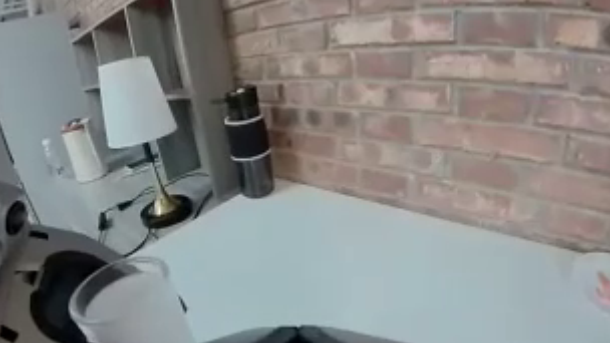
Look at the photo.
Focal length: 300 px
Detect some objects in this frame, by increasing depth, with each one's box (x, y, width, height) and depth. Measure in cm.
- white table lamp: [98, 56, 95, 173], 56.7 cm
- black bottle: [225, 86, 50, 113], 64.0 cm

